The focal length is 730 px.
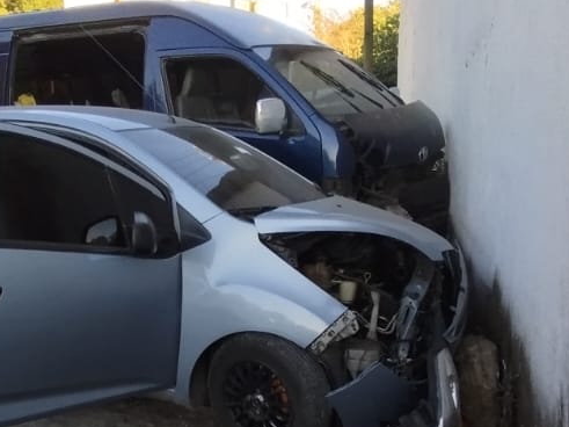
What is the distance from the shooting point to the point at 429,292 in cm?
357

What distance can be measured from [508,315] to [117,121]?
90.4 inches

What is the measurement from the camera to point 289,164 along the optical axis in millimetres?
5585

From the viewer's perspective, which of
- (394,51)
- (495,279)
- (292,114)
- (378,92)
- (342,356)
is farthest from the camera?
(394,51)

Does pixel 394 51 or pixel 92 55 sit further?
pixel 394 51

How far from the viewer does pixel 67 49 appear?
700 cm

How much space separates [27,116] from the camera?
3.87 metres

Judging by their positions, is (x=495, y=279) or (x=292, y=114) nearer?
(x=495, y=279)

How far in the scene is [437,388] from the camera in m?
3.01

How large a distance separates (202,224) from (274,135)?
236 cm

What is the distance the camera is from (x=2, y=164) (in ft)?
11.3

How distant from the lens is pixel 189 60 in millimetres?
6195

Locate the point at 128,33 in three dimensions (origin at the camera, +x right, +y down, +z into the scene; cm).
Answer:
(-140, -160, 649)

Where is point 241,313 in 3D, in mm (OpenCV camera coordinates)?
(-197, 455, 3278)

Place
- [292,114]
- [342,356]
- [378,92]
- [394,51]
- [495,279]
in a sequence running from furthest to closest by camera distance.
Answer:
1. [394,51]
2. [378,92]
3. [292,114]
4. [495,279]
5. [342,356]

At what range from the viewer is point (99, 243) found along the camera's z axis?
332 centimetres

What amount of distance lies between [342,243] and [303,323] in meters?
0.67

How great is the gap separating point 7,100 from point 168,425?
4.18m

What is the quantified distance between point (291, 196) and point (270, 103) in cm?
169

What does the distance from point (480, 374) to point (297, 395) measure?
92 cm

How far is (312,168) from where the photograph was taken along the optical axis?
5482mm

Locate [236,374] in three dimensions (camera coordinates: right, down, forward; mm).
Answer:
(-227, 760, 3408)

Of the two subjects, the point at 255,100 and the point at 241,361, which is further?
the point at 255,100
